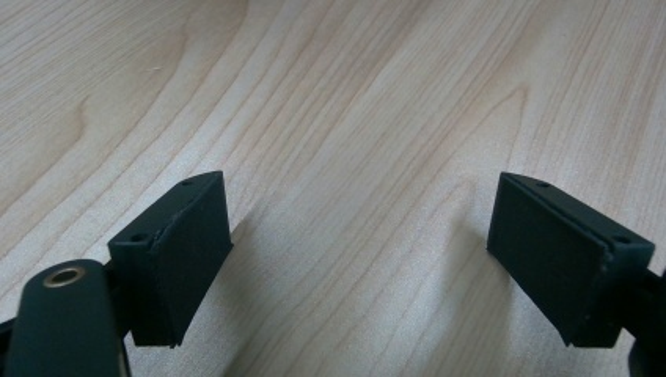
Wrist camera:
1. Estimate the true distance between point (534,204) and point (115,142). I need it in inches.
approx. 5 in
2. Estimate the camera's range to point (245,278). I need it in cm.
approx. 10 cm
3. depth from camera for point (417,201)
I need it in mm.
approx. 110 mm
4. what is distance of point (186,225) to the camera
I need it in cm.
approx. 7 cm
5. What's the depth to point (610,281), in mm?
approx. 62 mm
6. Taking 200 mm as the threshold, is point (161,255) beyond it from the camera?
no
